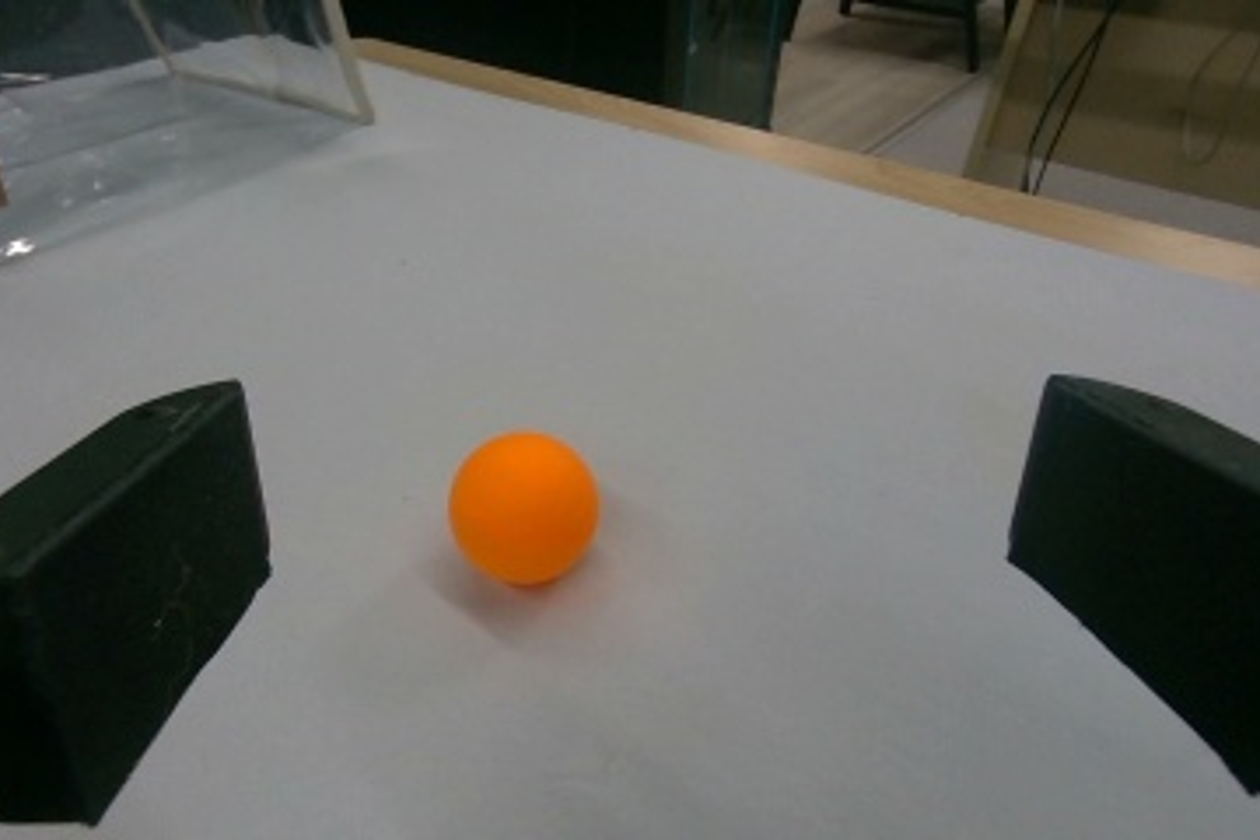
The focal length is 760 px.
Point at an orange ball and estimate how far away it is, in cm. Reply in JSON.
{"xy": [526, 498], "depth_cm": 19.1}
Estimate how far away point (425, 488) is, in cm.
23.9
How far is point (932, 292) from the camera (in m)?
0.326
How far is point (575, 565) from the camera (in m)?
0.215
